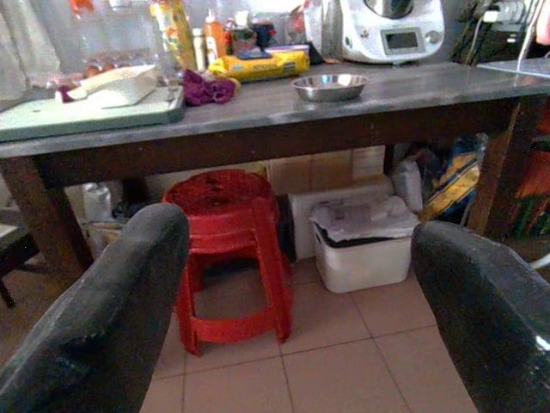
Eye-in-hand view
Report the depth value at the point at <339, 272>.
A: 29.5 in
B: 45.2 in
B
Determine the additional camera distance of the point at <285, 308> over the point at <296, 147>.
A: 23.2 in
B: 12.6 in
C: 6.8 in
B
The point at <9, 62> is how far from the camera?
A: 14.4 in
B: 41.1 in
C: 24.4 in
B
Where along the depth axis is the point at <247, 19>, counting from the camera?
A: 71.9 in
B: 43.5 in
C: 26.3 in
B
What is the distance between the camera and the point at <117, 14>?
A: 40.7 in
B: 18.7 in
A
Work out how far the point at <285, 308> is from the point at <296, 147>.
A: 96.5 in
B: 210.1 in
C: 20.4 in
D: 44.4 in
C
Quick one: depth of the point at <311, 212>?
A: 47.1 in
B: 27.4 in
A
